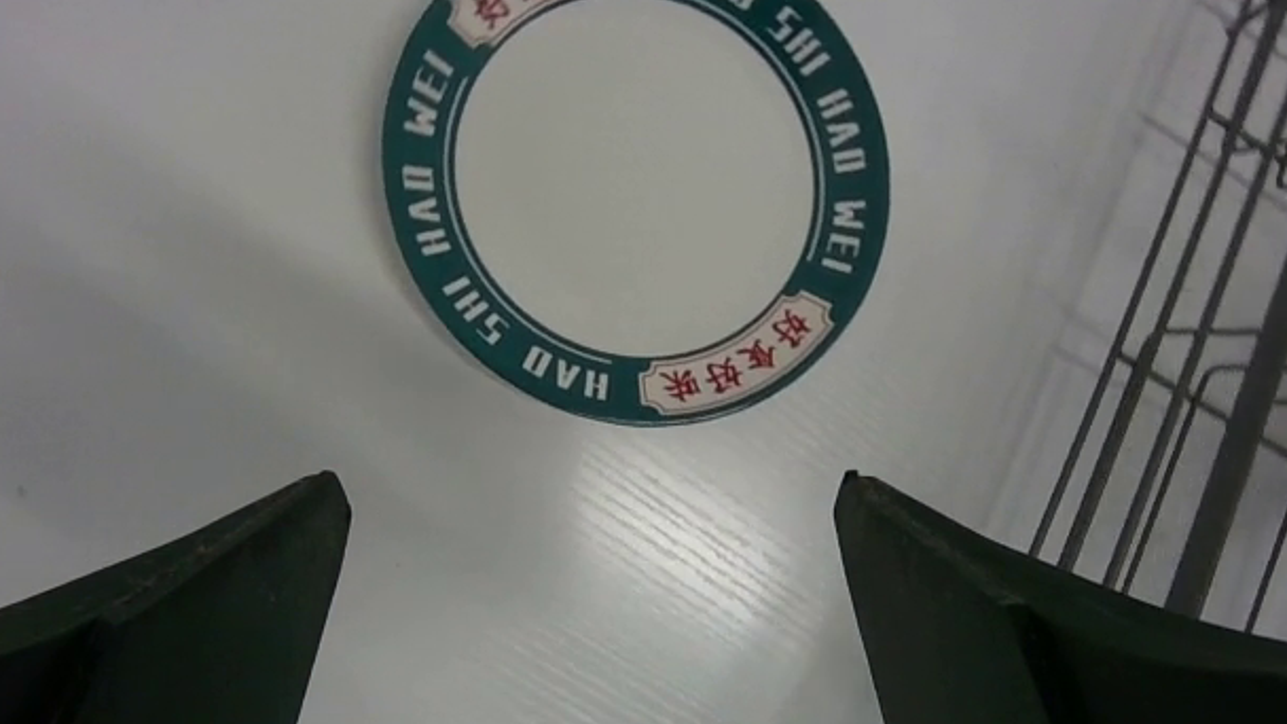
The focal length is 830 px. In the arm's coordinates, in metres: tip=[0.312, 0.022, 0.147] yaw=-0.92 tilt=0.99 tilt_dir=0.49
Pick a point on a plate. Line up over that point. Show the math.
Plate: at (638, 153)
Spot straight below the gripper: (505, 485)
Error right in the image ≈ 0.047 m
Error up in the image ≈ 0.118 m
Image right, in the arm's axes = (cos(yaw), sin(yaw)) = (cos(-0.92), sin(-0.92)) = (0.606, -0.796)
Image up, in the arm's axes = (-sin(yaw), cos(yaw)) = (0.796, 0.606)
Move = error right × image right + error up × image up = 0.047 × (0.606, -0.796) + 0.118 × (0.796, 0.606) = (0.122, 0.034) m
Target = tip + move = (0.312, 0.022) + (0.122, 0.034) = (0.434, 0.056) m
Distance to move = √(0.122² + 0.034²) = 0.127 m
Lined up to begin with (within 0.02 m)? 0.127 ≥ 0.02, so no
